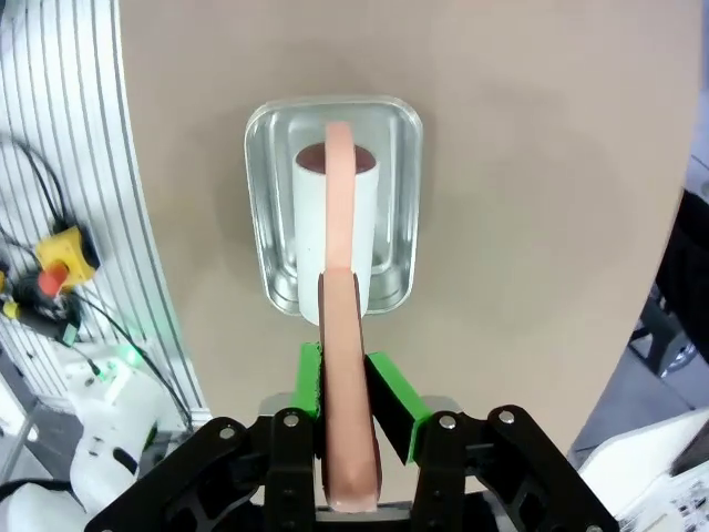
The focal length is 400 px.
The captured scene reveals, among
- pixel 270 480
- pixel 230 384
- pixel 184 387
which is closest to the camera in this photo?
pixel 270 480

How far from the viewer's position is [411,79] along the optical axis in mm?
302

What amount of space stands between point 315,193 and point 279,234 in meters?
0.146

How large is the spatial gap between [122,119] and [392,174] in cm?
36.6

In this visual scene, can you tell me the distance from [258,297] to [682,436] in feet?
3.511

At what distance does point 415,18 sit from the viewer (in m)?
0.276

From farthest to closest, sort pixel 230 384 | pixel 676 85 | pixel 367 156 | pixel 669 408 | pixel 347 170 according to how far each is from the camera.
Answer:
pixel 669 408
pixel 230 384
pixel 676 85
pixel 367 156
pixel 347 170

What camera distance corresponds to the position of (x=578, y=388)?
20.60 inches

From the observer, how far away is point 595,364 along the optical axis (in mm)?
498

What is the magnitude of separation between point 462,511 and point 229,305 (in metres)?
0.364

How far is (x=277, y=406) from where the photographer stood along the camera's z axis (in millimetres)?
115

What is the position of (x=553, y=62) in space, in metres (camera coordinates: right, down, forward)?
(0.176, -0.187, 0.294)

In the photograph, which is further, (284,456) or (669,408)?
(669,408)

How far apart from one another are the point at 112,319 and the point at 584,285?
2.270 feet

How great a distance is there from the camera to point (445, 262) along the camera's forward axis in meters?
0.394

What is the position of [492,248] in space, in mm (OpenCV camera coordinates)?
(138, -24, 389)

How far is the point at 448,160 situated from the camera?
34.1cm

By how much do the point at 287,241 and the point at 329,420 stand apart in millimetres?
226

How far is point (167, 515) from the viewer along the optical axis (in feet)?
0.236

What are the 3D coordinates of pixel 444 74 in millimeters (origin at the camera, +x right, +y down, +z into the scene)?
(74, -164, 302)

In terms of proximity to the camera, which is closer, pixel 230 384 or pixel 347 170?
pixel 347 170

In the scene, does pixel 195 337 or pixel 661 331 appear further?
pixel 661 331

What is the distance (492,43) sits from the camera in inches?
11.31
